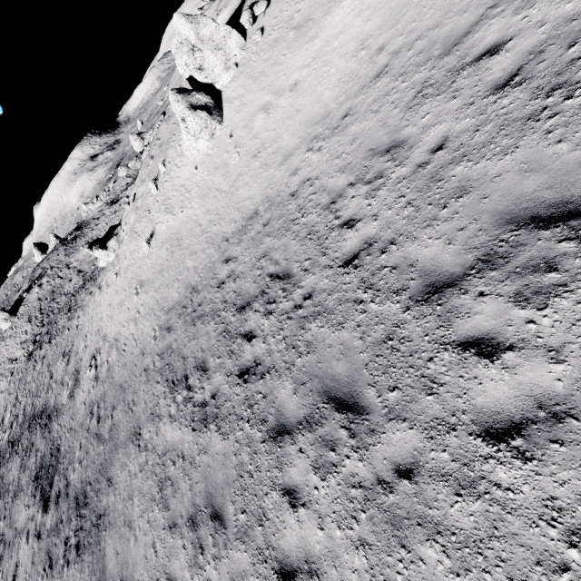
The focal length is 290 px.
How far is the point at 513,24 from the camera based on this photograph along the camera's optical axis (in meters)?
5.50

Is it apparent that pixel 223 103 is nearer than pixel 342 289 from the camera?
No

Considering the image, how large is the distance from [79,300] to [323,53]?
32917 mm

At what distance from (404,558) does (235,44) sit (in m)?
19.5

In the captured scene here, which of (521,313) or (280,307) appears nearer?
(521,313)

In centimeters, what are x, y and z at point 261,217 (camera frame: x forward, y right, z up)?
(1069, -105, 269)

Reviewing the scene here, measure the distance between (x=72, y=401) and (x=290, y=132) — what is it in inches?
782

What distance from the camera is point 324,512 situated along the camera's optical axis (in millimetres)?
4703

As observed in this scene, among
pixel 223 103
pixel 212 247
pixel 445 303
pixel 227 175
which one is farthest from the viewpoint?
pixel 223 103

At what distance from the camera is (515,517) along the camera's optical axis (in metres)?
3.10

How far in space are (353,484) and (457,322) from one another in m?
2.96

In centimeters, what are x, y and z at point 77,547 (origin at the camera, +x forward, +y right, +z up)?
(1033, -757, -915)

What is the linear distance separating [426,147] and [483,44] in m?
2.26

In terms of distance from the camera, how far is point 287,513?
521 centimetres

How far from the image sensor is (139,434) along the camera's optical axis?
1069 cm

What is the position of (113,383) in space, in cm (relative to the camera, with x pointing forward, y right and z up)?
(1438, -874, -460)

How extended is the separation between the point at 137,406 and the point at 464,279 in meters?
12.4

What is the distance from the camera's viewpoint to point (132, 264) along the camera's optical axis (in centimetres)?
1830

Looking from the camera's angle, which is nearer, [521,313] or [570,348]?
[570,348]

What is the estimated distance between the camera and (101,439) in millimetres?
12680

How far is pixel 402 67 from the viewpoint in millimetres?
7574

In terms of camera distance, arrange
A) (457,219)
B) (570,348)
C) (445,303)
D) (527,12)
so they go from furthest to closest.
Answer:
(527,12) > (457,219) > (445,303) > (570,348)

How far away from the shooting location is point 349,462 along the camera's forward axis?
185 inches
